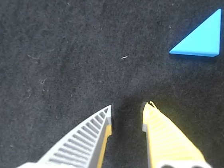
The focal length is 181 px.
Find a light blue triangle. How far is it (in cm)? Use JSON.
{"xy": [201, 37], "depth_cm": 12.7}
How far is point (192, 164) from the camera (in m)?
0.072
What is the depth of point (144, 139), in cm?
13.4
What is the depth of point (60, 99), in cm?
13.3
